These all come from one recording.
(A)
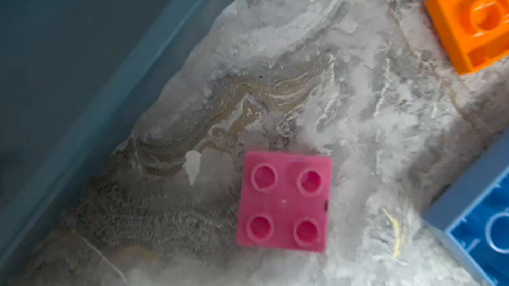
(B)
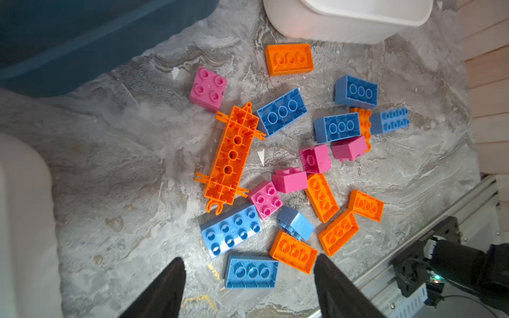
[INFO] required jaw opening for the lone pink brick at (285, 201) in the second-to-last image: 3.1 cm.
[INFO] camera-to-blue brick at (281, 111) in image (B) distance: 22.2 cm.
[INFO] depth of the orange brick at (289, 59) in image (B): 23.3 cm.
